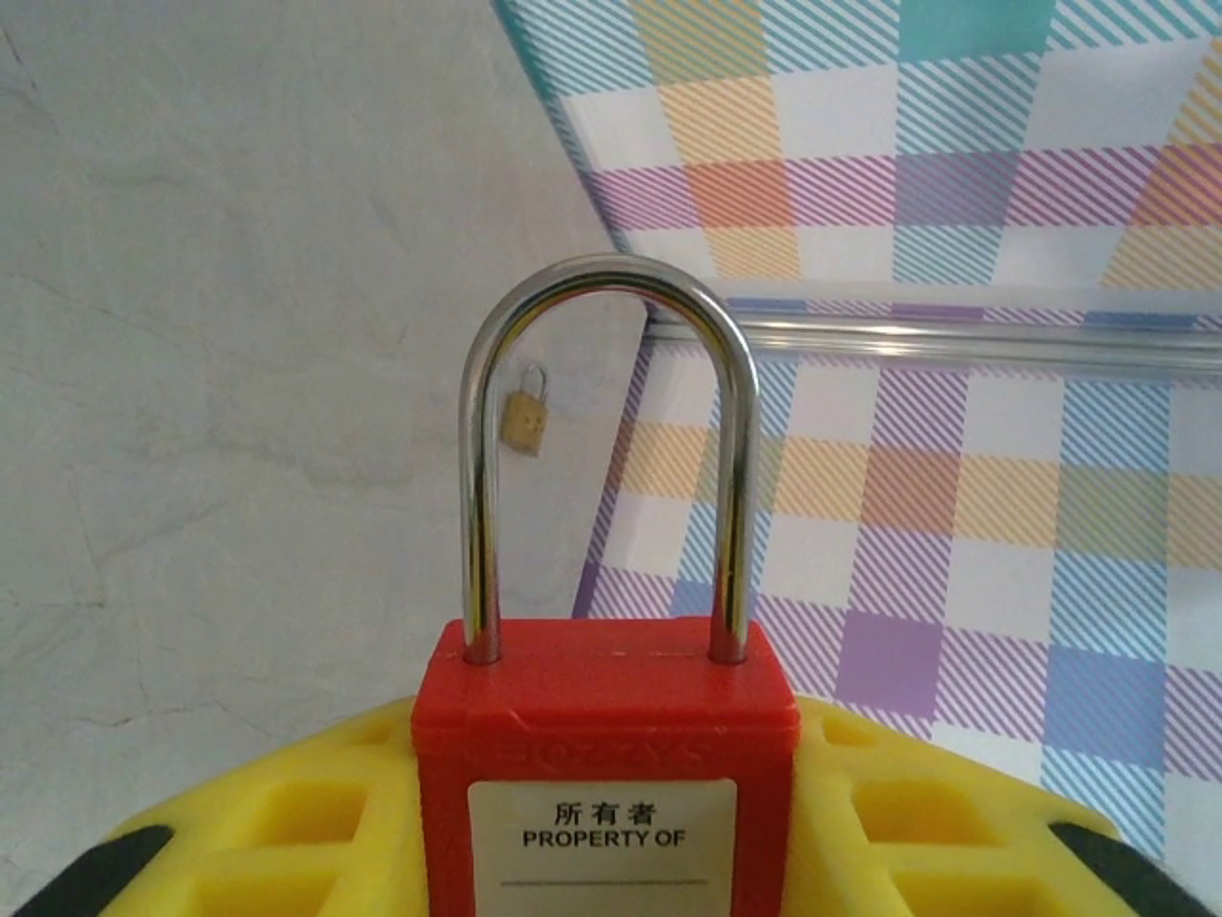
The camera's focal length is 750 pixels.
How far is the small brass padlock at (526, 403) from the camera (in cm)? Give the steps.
Physical size ≈ 7.3 cm
Opposite edges: (517, 450), (535, 364)
Apparent size = √((535 - 517)² + (450 - 364)²) = 88 px
Distance = focal length × physical size / apparent size = 750 × 7.3 / 88 = 62.2 cm
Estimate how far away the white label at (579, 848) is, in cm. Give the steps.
Physical size ≈ 2.7 cm
Opposite edges: (474, 848), (734, 848)
Apparent size = 734 - 474 = 260 px
Distance = focal length × physical size / apparent size = 750 × 2.7 / 260 = 7.8 cm
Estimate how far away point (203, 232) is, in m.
0.319
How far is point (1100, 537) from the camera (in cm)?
68.5
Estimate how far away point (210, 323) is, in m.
0.328
